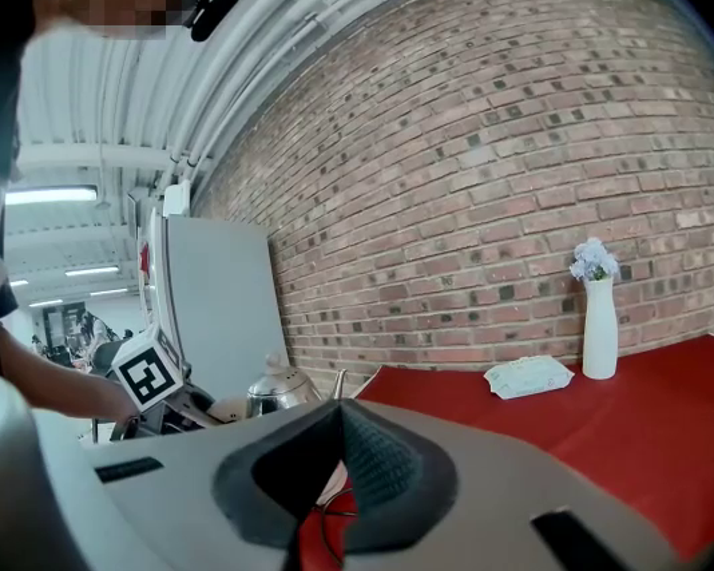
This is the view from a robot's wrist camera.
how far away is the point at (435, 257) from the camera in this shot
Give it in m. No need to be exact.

Its depth is about 0.63 metres.

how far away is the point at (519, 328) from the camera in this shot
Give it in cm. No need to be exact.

Its depth is about 50 centimetres.

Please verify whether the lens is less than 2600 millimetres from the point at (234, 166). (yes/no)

Yes.

